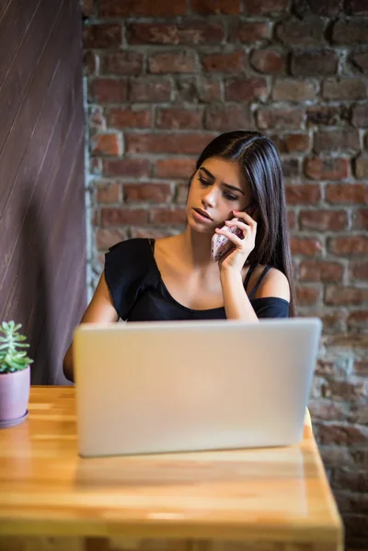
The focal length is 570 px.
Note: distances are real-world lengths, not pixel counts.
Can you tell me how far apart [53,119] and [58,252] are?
1.28ft

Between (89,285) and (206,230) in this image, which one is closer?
(206,230)

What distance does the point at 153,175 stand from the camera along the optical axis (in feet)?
6.75

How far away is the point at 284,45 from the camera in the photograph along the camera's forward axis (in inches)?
77.4

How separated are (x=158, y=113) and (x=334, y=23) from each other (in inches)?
26.2

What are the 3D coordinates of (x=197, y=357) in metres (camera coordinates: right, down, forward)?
(0.02, 0.12, 0.82)

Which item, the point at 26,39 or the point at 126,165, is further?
the point at 126,165

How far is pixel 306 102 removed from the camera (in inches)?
78.4

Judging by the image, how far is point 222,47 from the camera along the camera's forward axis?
1970 mm

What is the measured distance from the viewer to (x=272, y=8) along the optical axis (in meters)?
1.94

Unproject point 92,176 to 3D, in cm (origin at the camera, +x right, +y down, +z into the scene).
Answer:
(-33, -36, 208)

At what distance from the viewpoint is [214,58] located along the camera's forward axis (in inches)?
77.9

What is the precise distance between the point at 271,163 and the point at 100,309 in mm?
615

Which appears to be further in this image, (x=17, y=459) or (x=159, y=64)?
(x=159, y=64)

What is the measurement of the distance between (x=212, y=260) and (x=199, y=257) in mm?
69

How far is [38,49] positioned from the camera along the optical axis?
1.53 meters

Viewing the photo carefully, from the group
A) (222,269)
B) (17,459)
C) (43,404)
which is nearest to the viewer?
(17,459)

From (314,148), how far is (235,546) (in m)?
1.56

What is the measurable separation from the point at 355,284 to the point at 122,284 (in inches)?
35.8

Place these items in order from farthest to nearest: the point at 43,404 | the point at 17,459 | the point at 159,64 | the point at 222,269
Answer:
the point at 159,64 → the point at 222,269 → the point at 43,404 → the point at 17,459

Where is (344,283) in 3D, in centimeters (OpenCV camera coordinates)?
(58, 3, 207)

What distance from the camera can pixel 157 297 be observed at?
1604 mm

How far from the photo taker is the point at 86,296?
2131mm
